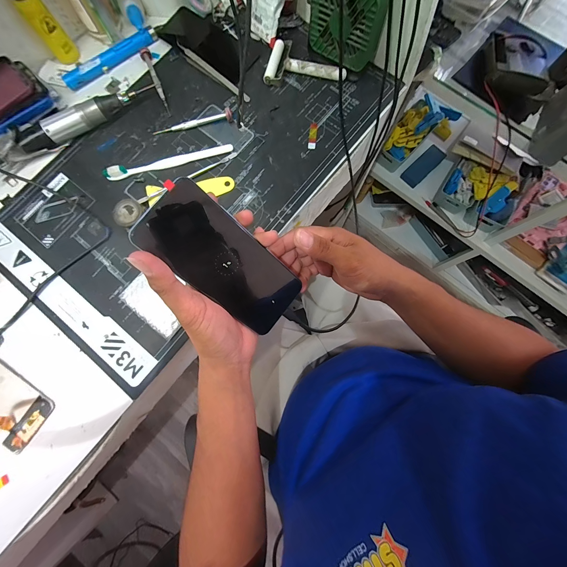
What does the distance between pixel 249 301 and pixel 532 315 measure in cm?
117.7

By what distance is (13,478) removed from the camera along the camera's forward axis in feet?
1.053

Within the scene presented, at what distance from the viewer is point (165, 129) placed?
408 millimetres

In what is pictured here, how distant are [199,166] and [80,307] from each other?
0.849 ft

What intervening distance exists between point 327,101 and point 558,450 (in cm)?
47.1

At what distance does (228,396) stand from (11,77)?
550mm

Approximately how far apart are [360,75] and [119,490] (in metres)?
1.490

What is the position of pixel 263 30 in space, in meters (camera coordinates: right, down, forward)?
(-0.032, -0.398, 0.416)

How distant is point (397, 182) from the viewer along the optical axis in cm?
90.8

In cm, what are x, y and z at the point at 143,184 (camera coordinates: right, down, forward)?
(-20.7, -14.6, 38.9)

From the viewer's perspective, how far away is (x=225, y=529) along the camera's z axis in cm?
25.1

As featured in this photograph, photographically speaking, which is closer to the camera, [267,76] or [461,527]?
[461,527]

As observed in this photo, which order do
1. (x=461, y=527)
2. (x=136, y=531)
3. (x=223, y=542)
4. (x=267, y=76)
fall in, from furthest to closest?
1. (x=136, y=531)
2. (x=267, y=76)
3. (x=223, y=542)
4. (x=461, y=527)

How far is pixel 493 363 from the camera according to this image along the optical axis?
31.2 centimetres

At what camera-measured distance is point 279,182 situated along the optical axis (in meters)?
0.388

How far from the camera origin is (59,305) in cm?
35.8

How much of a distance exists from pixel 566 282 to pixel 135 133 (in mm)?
1183

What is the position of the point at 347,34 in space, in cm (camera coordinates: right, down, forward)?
(8.9, -34.5, 36.7)

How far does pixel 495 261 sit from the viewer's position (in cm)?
86.4

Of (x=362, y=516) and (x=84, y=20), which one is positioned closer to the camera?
(x=362, y=516)

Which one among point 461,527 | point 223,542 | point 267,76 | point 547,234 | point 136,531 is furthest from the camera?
point 136,531

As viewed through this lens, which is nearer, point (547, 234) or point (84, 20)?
point (84, 20)

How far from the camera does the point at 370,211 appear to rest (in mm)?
1194
